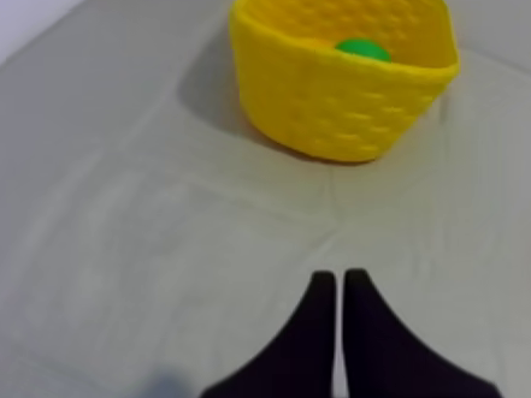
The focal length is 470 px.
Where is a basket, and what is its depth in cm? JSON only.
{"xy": [338, 94], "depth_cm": 34.6}
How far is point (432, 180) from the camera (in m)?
0.44
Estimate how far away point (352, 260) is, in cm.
35.4
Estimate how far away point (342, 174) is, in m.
0.42
